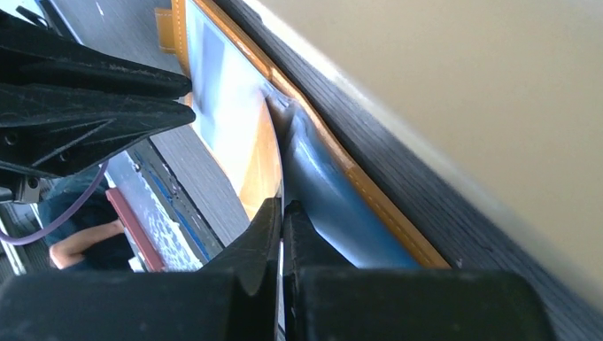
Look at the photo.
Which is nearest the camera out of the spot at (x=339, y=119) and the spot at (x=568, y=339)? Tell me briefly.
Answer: The spot at (x=568, y=339), I think.
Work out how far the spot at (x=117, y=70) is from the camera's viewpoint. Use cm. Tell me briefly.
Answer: About 16.8 centimeters from the camera.
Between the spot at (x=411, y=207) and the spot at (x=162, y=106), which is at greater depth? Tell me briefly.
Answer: The spot at (x=162, y=106), by depth.
